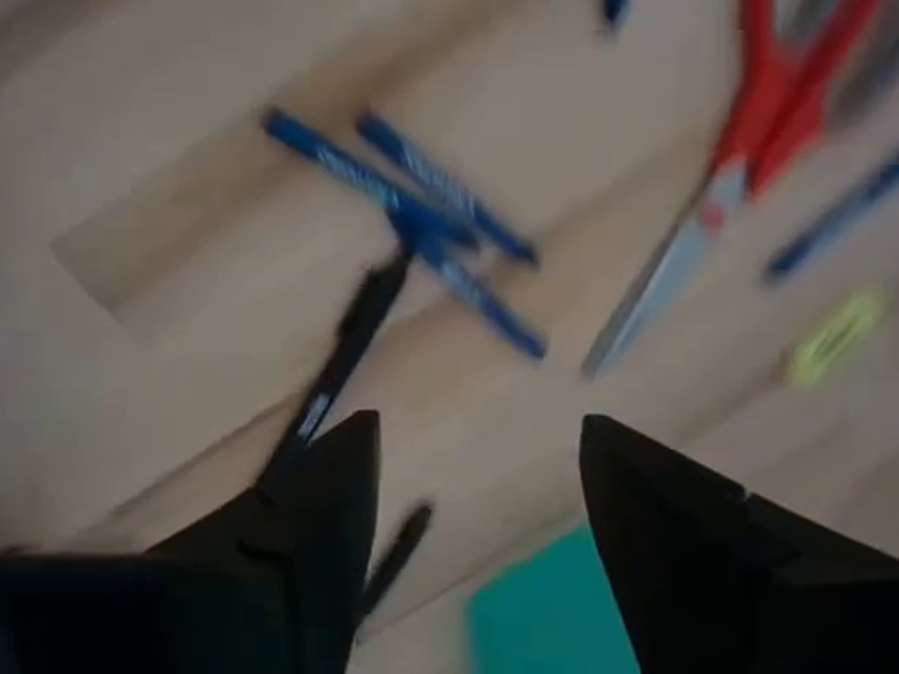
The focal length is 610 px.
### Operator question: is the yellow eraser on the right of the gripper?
Yep

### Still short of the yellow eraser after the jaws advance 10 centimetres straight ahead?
Yep

